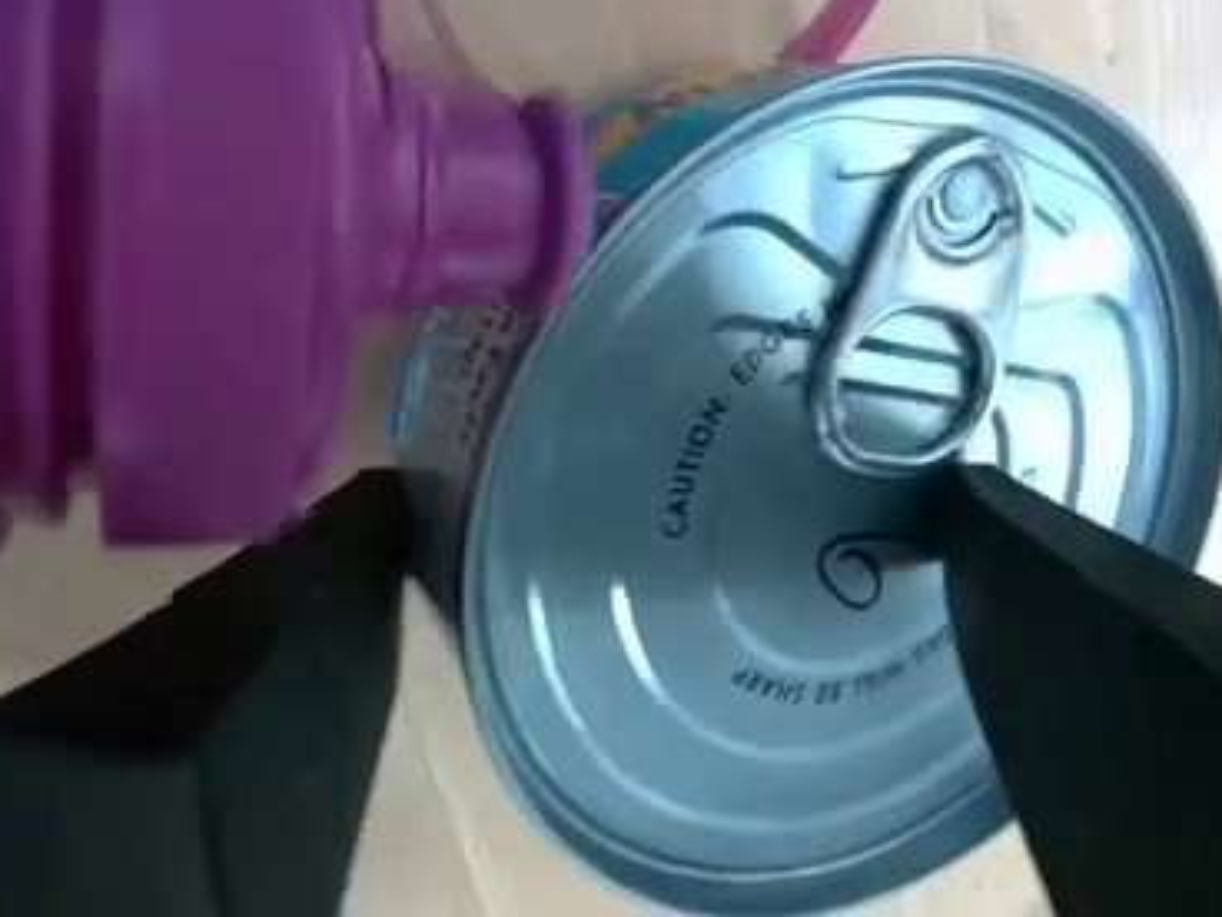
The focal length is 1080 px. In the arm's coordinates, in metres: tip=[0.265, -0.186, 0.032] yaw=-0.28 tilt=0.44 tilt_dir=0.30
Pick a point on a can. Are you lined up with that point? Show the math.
Can: at (851, 483)
Going straight down, the gripper lands at: (653, 514)
Error right in the picture ≈ 0.012 m
Error up in the picture ≈ 0.006 m
Picture right, in the arm's axes = (cos(yaw), sin(yaw)) = (cos(-0.28), sin(-0.28)) = (0.961, -0.276)
Picture up, in the arm's axes = (-sin(yaw), cos(yaw)) = (0.276, 0.961)
Move = error right × picture right + error up × picture up = 0.012 × (0.961, -0.276) + 0.006 × (0.276, 0.961) = (0.013, 0.002) m
New position = tip + move = (0.265, -0.186) + (0.013, 0.002) = (0.278, -0.184) m
Length of the move = √(0.013² + 0.002²) = 0.013 m
Lined up (within 0.02 m)? 0.013 < 0.02, so yes
